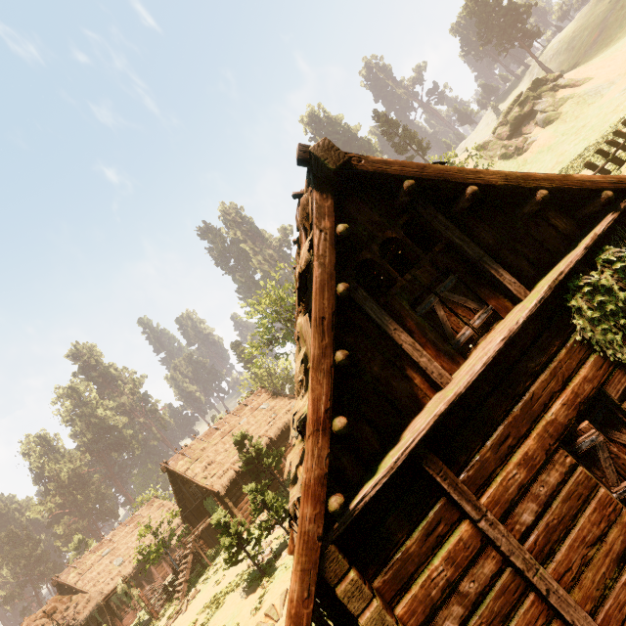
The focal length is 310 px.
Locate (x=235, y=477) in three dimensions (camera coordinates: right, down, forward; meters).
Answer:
(-6.08, 12.88, 24.47)

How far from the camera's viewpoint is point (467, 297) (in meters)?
5.35

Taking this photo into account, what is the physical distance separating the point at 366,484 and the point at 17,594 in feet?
288

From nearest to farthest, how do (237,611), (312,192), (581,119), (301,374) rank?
(312,192) < (301,374) < (237,611) < (581,119)

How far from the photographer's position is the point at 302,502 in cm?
383

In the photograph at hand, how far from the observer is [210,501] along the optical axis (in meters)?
23.8

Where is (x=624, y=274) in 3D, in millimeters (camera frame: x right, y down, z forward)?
(5058, -627, 5082)

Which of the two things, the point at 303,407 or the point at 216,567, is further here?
the point at 216,567

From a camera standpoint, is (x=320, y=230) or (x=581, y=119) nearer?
(x=320, y=230)

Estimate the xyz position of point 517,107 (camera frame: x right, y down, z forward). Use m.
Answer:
(27.60, -27.73, 42.16)

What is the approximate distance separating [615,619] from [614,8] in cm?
8858

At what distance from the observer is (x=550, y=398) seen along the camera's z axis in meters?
4.56

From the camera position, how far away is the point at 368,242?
5.48 m

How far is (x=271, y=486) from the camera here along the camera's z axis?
83.6ft

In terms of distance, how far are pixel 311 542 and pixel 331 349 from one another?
2.32 m

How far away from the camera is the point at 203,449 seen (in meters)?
27.2

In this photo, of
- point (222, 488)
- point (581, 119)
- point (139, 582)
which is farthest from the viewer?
point (581, 119)

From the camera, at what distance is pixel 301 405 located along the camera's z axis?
466cm

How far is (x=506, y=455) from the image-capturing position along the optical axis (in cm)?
431

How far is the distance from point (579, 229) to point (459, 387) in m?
4.14

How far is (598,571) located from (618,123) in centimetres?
3649

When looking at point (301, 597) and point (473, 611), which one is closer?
point (301, 597)

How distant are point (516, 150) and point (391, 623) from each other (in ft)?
170
